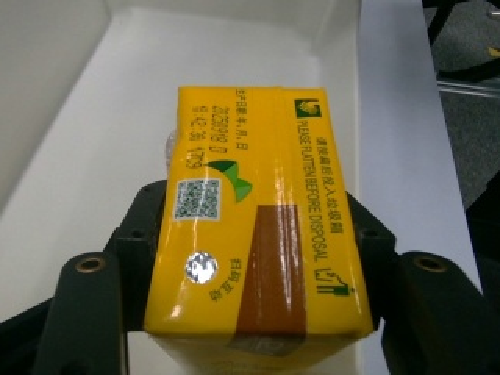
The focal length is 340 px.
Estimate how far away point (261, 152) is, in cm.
7.2
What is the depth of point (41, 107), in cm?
21.3
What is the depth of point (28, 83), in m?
0.200
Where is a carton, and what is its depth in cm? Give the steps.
Location: (257, 227)
Edges: (163, 230), (352, 230)
Span in the image = 352 - 163 = 189 px
True span ≈ 3.5 cm
Depth = focal length · true span / span in the image = 340 · 3.5 / 189 = 6.3 cm
